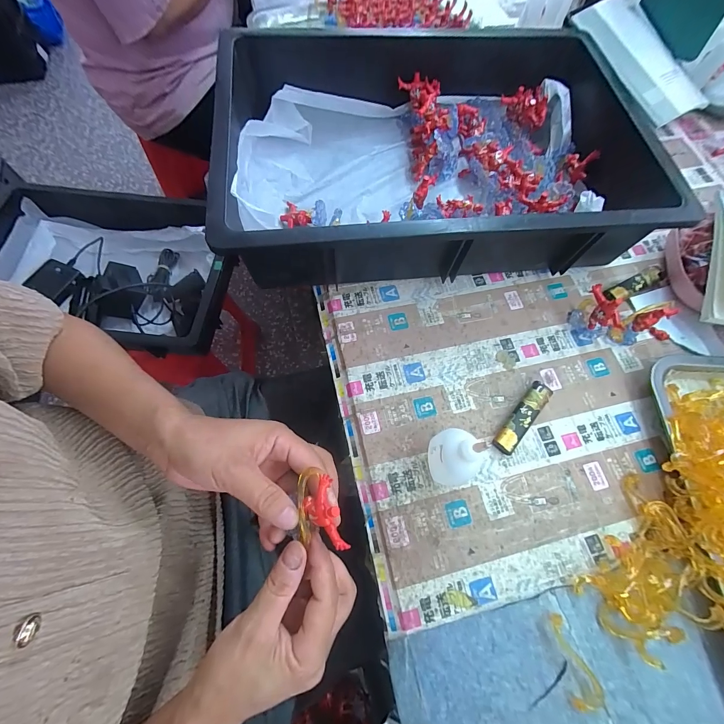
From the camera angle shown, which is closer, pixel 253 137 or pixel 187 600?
pixel 187 600

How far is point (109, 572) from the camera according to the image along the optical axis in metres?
0.23

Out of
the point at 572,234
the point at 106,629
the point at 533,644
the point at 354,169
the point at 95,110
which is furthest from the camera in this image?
the point at 95,110

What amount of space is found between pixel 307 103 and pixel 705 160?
1.861 ft

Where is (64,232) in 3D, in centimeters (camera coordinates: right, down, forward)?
(-61.7, -26.8, 68.2)

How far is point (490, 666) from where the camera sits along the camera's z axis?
245mm

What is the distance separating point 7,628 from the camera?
177mm

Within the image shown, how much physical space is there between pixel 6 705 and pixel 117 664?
0.07 metres

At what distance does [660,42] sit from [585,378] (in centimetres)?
52.6

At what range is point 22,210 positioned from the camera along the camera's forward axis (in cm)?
64.7

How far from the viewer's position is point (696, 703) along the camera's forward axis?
0.24m

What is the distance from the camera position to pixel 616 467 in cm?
30.6

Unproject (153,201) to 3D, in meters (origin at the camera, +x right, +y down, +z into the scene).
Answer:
(-0.410, -0.316, 0.647)

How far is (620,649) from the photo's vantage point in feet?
0.83

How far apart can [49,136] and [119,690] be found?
7.043ft

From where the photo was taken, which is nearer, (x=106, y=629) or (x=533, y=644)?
(x=106, y=629)

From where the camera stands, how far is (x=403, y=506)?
28.5cm

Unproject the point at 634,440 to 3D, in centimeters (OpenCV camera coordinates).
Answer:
(26.3, 7.6, 31.6)

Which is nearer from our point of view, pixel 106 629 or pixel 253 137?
pixel 106 629

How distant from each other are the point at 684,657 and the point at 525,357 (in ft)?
0.86

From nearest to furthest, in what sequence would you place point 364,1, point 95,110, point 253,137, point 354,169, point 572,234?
point 572,234
point 253,137
point 354,169
point 364,1
point 95,110

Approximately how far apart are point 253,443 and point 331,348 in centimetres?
13.3

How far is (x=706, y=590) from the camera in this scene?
0.840 ft
